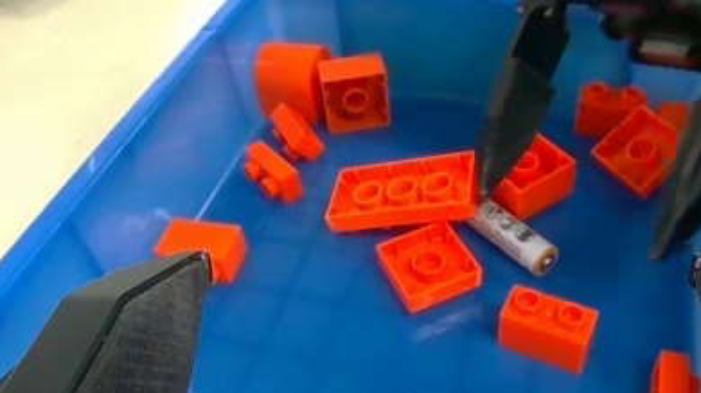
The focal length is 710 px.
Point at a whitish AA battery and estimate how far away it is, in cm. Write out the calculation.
Pixel: (493, 223)
Opposite edges: (477, 210), (552, 266)
Span in pixels = √((552 - 477)² + (266 - 210)²) = 94 px
Physical span ≈ 3.6 cm
Distance = focal length × physical span / span in pixels = 710 × 3.6 / 94 = 27.2 cm
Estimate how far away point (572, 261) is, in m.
0.275
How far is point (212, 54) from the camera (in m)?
0.306
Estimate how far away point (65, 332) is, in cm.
7.1
